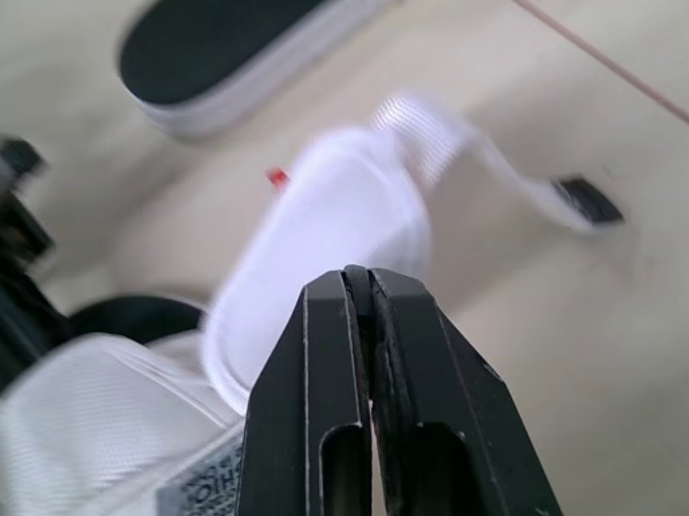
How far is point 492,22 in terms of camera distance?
0.737 ft

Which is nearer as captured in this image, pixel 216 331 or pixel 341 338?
pixel 341 338

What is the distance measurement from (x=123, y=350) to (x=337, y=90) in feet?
0.470

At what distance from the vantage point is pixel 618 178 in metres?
0.187

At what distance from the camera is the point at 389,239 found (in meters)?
0.116

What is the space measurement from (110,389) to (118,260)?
97mm

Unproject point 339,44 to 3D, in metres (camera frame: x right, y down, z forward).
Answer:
(-0.002, -0.097, 0.235)

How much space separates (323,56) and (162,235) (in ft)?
0.354

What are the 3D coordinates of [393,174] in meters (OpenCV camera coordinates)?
(0.011, -0.019, 0.120)

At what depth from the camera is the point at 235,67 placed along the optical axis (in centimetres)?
22.6

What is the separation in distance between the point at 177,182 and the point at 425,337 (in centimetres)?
18.6

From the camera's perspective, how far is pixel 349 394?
0.209 feet

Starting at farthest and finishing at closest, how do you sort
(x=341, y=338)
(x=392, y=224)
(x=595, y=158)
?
(x=595, y=158) > (x=392, y=224) > (x=341, y=338)

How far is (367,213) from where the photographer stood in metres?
0.119

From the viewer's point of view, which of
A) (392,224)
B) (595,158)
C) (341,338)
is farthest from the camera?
(595,158)

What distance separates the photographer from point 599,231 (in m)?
0.181

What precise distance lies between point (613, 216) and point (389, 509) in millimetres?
143

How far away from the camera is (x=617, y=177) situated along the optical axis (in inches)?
7.36

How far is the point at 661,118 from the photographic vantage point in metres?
0.192

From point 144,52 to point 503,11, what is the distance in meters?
0.167

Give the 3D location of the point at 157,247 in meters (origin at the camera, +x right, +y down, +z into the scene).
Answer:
(-0.081, -0.004, 0.221)

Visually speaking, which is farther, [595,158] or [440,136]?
[595,158]

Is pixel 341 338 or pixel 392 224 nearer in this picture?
pixel 341 338
